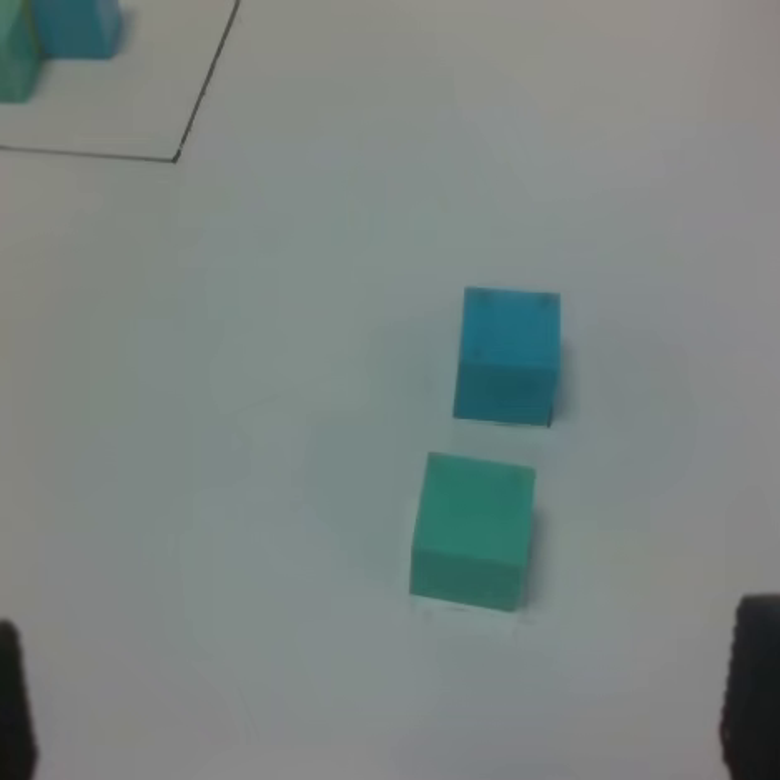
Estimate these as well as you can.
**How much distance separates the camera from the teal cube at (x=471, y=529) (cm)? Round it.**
36 cm

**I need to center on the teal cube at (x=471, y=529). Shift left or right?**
Right

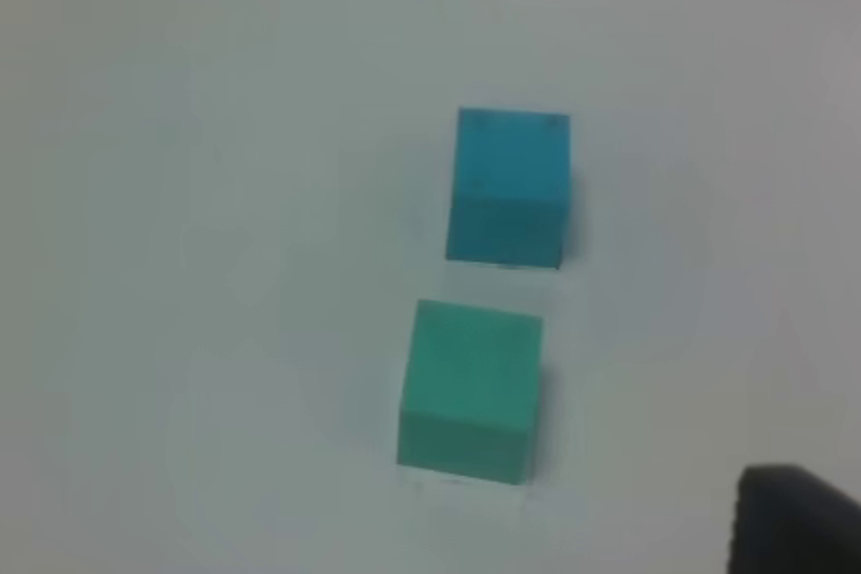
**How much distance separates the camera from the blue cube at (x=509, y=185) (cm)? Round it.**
40 cm

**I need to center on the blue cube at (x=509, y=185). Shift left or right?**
Right

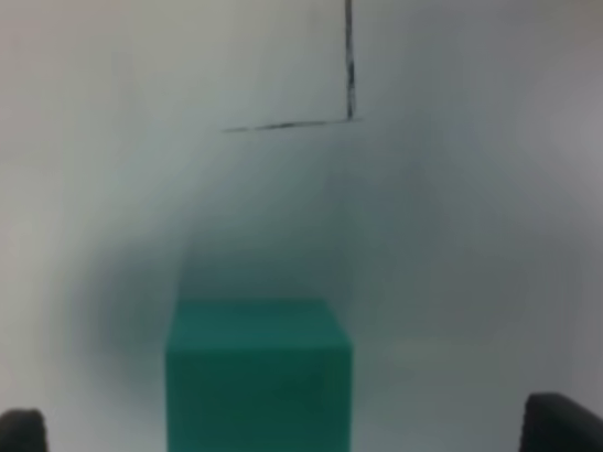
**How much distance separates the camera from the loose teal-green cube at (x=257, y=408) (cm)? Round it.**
14 cm

